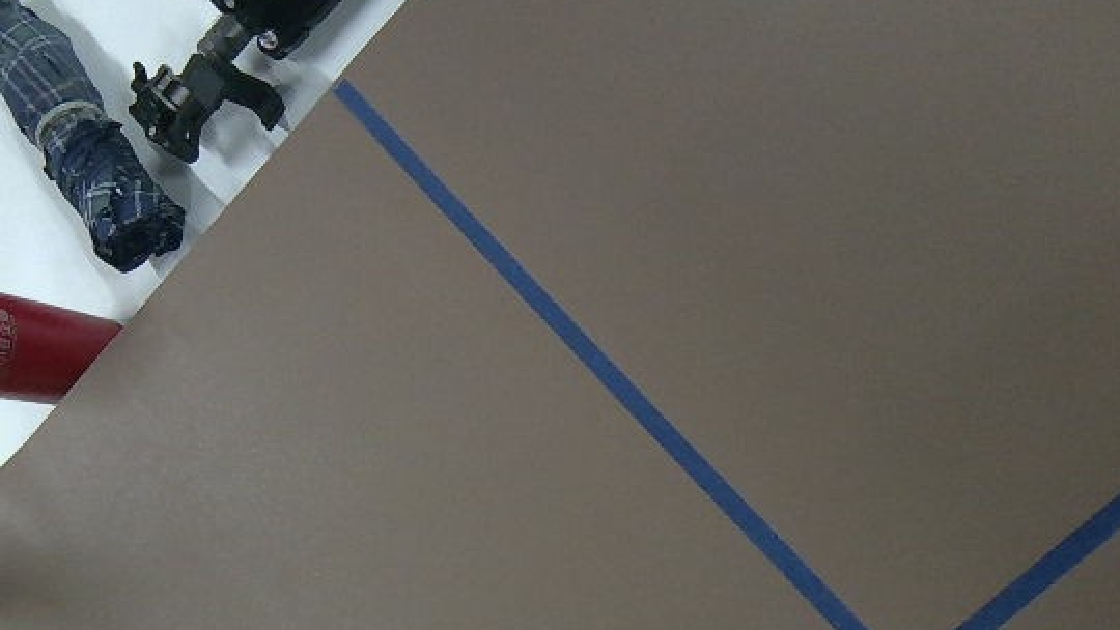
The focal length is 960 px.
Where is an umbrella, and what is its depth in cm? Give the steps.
Location: (135, 222)
Opposite edges: (36, 145), (100, 102)
Apparent size = √((100 - 36)² + (145 - 102)²) = 77 px
Physical size ≈ 5.0 cm
Depth = focal length × physical size / apparent size = 960 × 5.0 / 77 = 62.3 cm
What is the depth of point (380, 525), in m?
0.48
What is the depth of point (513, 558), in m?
0.46
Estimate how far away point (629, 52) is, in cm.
45.4
